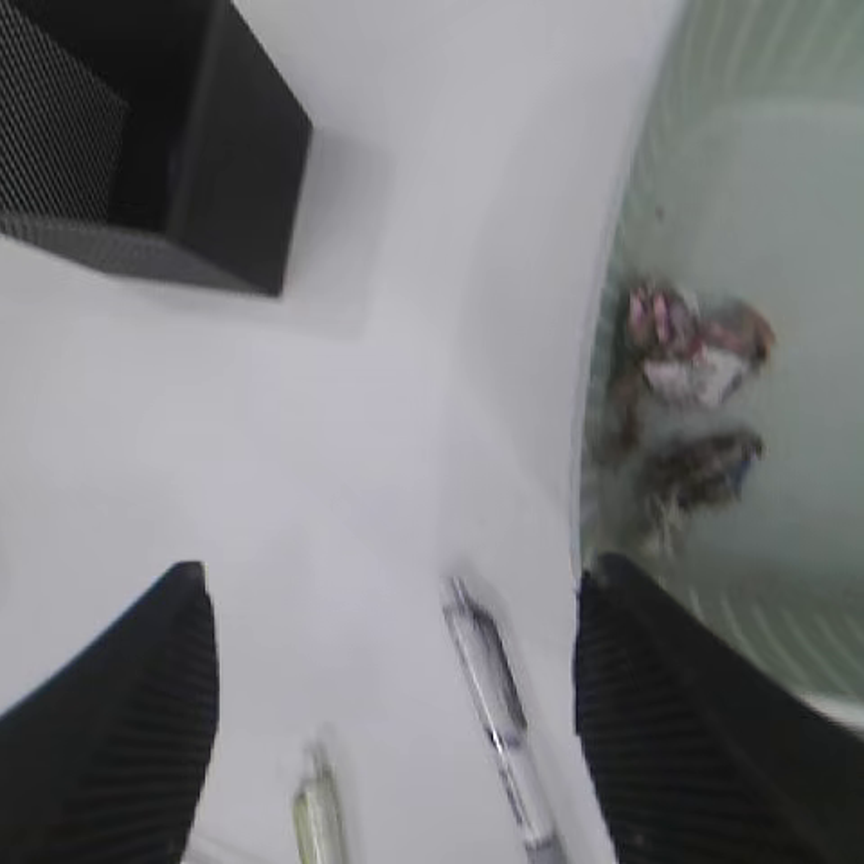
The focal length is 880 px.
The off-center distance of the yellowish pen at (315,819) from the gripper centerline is one inch left.
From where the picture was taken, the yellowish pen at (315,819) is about twelve inches away.
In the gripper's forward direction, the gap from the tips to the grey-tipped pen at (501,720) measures five inches.
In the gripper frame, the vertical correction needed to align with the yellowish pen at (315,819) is seven inches down.
